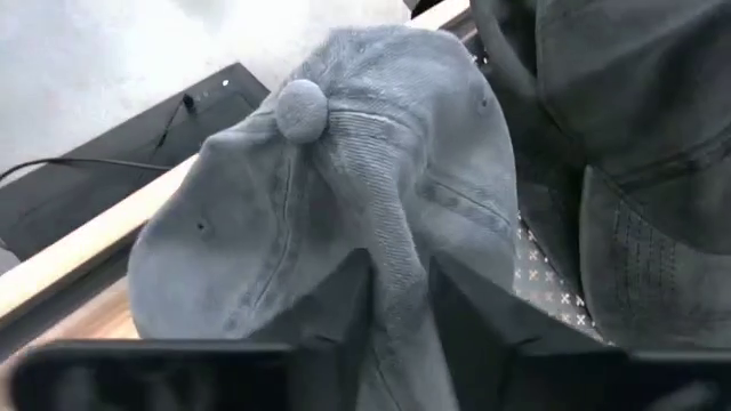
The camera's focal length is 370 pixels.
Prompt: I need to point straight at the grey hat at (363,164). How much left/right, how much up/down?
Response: 1.1 cm to the left, 3.3 cm up

